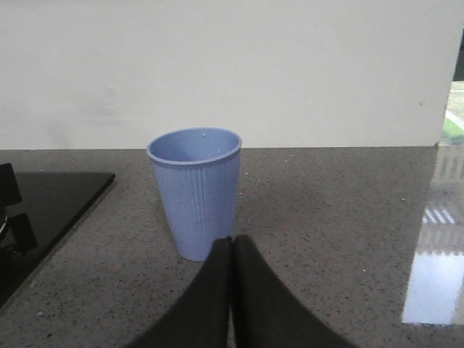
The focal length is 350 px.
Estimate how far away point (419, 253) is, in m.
0.326
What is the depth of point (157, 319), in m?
0.273
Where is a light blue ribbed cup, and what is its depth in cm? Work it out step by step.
Pixel: (208, 188)
Edge pixels: (163, 203), (237, 181)
Apparent span = sqrt((237 - 163)^2 + (203 - 181)^2) = 77 px
True span ≈ 6.6 cm
Depth = focal length * true span / apparent span = 350 * 6.6 / 77 = 30.0 cm
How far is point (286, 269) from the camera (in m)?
0.314
